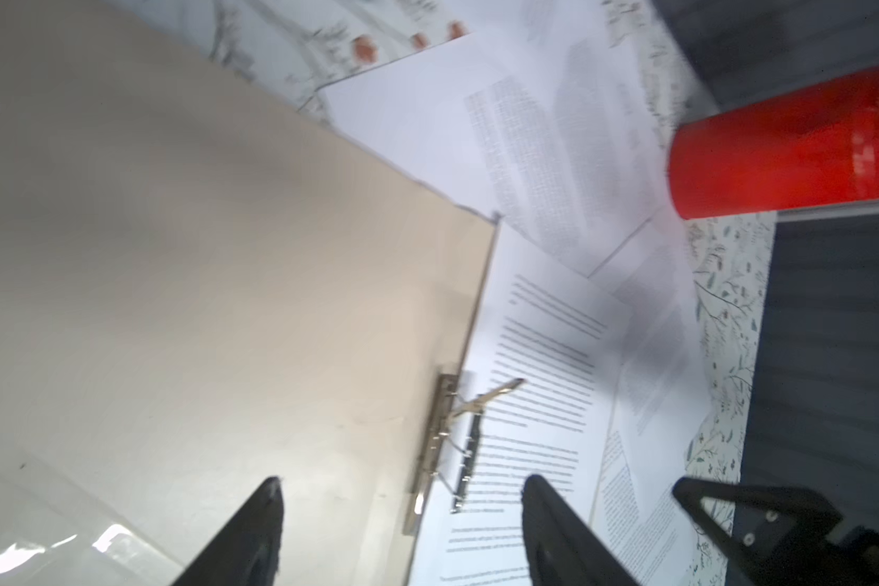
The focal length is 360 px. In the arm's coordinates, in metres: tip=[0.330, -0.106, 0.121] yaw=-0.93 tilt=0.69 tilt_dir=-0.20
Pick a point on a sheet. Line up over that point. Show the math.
Sheet: pixel (550, 325)
Where the gripper would land: (288, 392)
Error right in the picture: about 0.219 m
Error up in the picture: about 0.020 m
Picture right, in the arm's axes = (cos(yaw), sin(yaw)) = (cos(-0.93), sin(-0.93)) = (0.598, -0.802)
Picture up, in the arm's axes = (-sin(yaw), cos(yaw)) = (0.802, 0.598)
Move = error right * picture right + error up * picture up = 0.219 * (0.598, -0.802) + 0.020 * (0.802, 0.598) = (0.147, -0.164) m
New position = tip + move = (0.330, -0.106) + (0.147, -0.164) = (0.477, -0.270) m
Length of the move = sqrt(0.147^2 + (-0.164)^2) = 0.220 m
Lined up already (within 0.02 m)? 0.220 >= 0.02, so no
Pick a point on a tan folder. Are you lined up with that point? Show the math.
Tan folder: pixel (186, 295)
Where the gripper would land: (288, 392)
Error right in the picture: about -0.046 m
Error up in the picture: about 0.049 m
Picture right, in the arm's axes = (cos(yaw), sin(yaw)) = (cos(-0.93), sin(-0.93)) = (0.598, -0.802)
Picture up, in the arm's axes = (-sin(yaw), cos(yaw)) = (0.802, 0.598)
Move = error right * picture right + error up * picture up = -0.046 * (0.598, -0.802) + 0.049 * (0.802, 0.598) = (0.012, 0.066) m
New position = tip + move = (0.330, -0.106) + (0.012, 0.066) = (0.342, -0.040) m
Length of the move = sqrt(0.012^2 + 0.066^2) = 0.067 m
Lined up (within 0.02 m)? 0.067 >= 0.02, so no
